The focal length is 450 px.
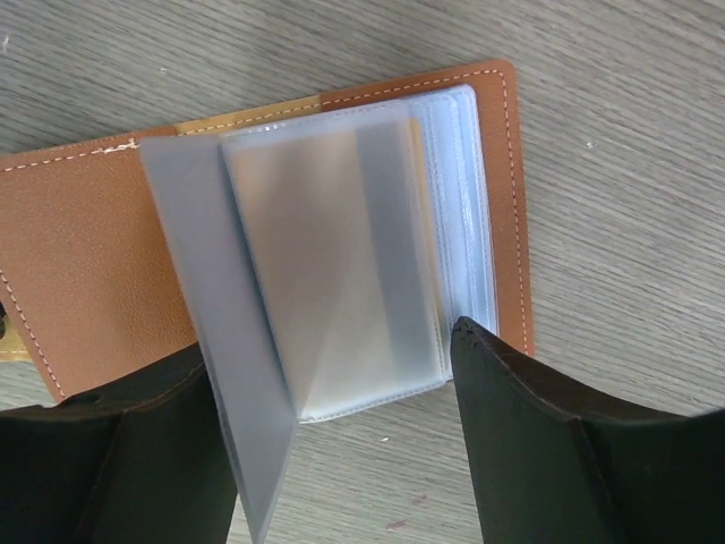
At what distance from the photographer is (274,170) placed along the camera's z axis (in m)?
0.123

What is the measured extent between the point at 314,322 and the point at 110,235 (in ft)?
0.219

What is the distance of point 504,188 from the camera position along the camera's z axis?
142 mm

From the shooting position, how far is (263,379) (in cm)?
12.6

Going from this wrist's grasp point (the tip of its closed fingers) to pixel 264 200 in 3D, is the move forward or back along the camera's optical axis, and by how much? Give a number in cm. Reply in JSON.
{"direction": "back", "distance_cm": 2.5}

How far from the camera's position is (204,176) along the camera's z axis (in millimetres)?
111

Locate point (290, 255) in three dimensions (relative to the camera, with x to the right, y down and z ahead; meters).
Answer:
(-0.021, -0.005, 0.130)

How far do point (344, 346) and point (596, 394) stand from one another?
0.077m

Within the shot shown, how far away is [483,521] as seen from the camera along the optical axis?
0.110 m

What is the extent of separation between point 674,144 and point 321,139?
0.374 ft

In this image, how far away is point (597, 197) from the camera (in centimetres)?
14.6

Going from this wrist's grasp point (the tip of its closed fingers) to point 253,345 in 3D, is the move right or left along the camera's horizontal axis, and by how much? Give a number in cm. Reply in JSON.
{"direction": "left", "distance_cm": 2.8}

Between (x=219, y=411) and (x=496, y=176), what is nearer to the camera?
(x=219, y=411)

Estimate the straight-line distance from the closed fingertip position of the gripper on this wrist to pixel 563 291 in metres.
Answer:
0.074

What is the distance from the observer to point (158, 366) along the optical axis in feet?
0.315

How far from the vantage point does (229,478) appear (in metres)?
0.112

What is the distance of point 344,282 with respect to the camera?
0.443 feet

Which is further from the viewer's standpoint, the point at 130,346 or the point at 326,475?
the point at 326,475

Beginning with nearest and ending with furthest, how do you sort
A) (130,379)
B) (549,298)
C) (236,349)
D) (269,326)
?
(130,379), (236,349), (269,326), (549,298)

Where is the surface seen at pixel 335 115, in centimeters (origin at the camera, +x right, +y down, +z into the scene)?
(-0.8, -4.4, 12.4)

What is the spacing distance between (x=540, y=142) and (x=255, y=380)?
11.2 cm

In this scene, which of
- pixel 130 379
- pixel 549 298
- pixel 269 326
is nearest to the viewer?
pixel 130 379

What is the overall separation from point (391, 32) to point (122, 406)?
11.8 cm

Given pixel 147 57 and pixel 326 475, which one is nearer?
pixel 147 57

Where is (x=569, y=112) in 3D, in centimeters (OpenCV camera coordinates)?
(6.4, -5.0, 13.7)

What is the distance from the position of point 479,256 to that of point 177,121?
0.103 metres

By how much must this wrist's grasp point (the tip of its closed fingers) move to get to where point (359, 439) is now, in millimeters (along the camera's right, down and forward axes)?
(1, 46, 19)
